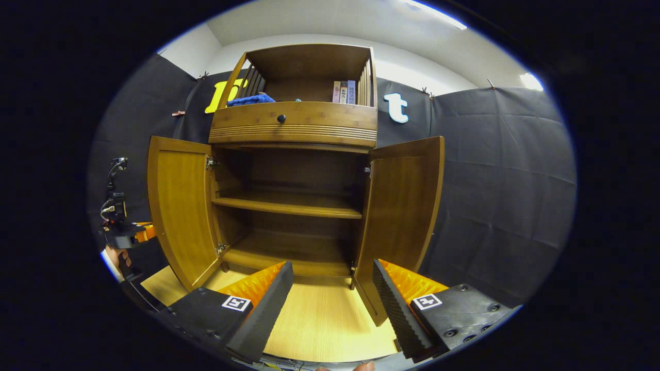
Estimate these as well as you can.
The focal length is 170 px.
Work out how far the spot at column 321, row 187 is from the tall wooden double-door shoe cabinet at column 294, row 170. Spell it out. One hundred seventy-seven millimetres.
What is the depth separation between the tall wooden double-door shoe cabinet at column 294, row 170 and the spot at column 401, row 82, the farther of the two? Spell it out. One hundred eighty-four millimetres.
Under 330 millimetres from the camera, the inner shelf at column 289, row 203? No.
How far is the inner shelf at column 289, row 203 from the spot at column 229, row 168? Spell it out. Three hundred twenty-one millimetres.
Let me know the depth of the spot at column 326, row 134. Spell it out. Four hundred fifty millimetres.
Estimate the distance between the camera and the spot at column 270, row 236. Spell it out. Eight hundred twenty-four millimetres.
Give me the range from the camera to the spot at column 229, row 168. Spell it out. Five hundred ninety-nine millimetres.
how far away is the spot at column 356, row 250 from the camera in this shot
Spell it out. Five hundred thirty-six millimetres.
